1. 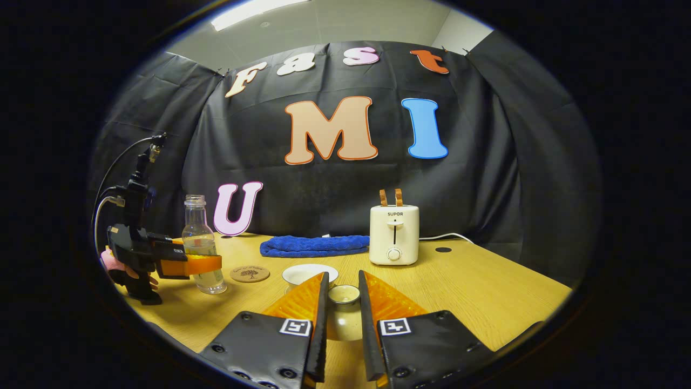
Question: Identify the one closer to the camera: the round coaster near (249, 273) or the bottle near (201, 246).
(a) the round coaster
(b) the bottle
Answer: b

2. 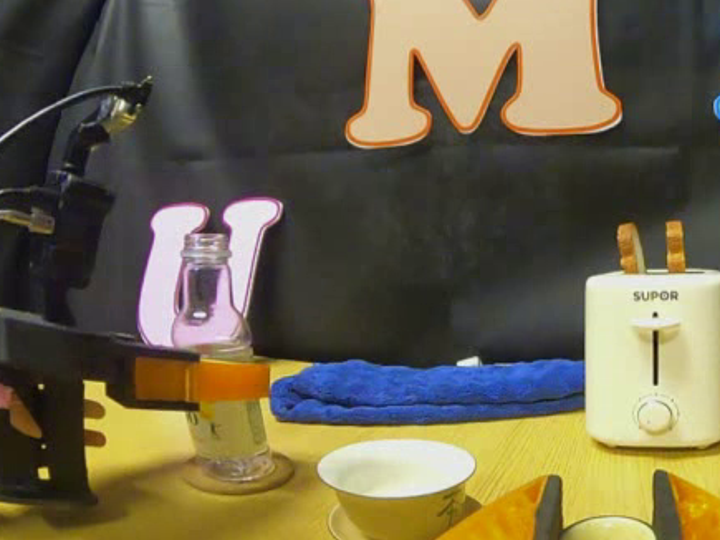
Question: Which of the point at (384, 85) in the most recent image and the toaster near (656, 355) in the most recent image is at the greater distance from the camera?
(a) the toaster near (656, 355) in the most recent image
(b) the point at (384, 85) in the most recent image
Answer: b

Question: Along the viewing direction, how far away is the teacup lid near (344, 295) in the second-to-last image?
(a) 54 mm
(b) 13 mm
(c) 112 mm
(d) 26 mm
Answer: c

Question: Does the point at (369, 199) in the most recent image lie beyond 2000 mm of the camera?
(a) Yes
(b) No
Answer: b

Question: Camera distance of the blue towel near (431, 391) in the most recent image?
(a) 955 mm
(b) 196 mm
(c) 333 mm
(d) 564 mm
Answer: d

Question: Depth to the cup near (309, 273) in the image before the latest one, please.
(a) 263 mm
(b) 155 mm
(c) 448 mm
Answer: a

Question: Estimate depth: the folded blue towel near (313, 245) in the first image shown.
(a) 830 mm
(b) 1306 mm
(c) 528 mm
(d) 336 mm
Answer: c

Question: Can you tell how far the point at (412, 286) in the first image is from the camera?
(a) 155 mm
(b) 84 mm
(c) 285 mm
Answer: c

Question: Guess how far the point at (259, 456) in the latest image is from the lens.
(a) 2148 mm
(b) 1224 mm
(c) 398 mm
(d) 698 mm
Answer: c

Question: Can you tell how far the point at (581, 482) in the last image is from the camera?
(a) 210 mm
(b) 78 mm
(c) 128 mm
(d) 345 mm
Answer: d

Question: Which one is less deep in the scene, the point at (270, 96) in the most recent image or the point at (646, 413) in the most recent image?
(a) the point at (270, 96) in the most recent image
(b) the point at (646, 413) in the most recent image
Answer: b

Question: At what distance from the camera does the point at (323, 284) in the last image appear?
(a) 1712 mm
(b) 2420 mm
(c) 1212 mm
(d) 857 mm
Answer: d

